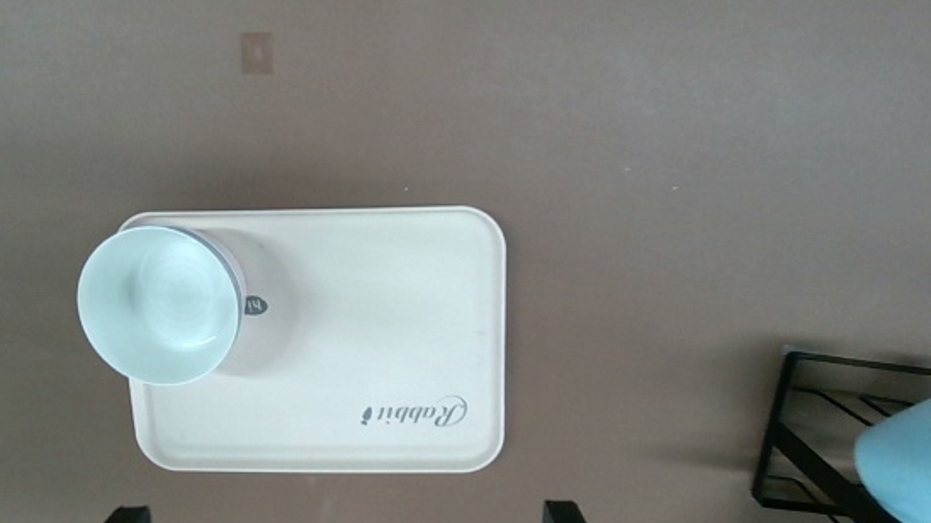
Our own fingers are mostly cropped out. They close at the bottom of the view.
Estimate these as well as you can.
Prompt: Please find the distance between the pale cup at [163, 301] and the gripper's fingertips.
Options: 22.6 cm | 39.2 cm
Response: 39.2 cm

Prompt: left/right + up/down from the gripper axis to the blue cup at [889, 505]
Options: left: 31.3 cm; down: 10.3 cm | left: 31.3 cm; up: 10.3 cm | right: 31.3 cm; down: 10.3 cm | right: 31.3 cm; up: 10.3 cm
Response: right: 31.3 cm; down: 10.3 cm

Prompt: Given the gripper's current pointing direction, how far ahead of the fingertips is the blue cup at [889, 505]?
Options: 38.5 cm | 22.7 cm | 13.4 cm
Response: 22.7 cm

